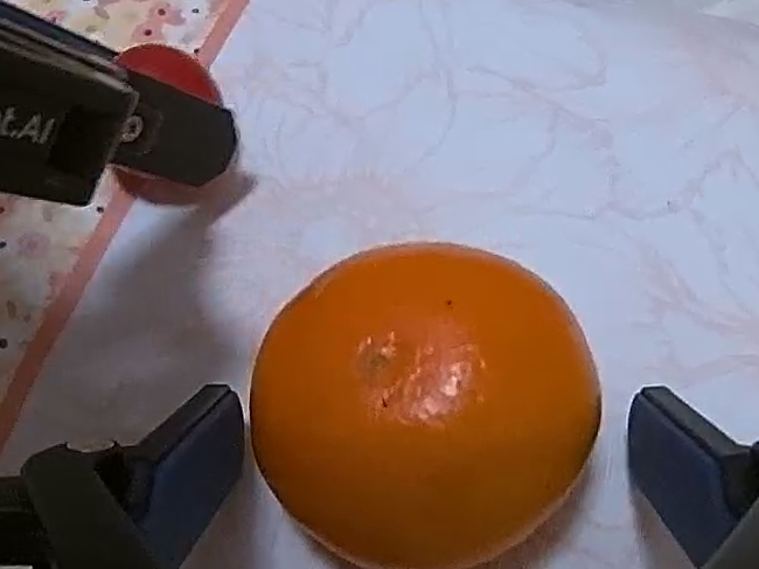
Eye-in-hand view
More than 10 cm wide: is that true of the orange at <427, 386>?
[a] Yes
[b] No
b
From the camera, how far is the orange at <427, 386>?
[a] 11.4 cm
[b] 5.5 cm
a
